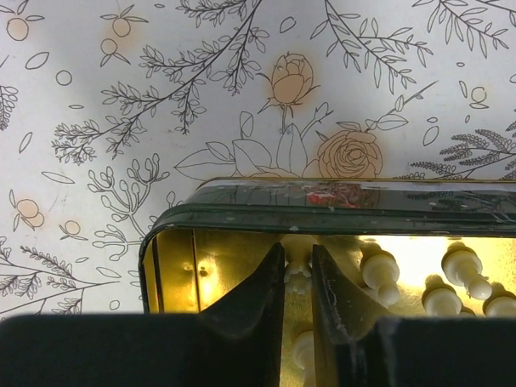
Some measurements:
<question>the small cream pawn at pixel 462,265 how wide
[centimeters] Just the number.</question>
<answer>1.3</answer>
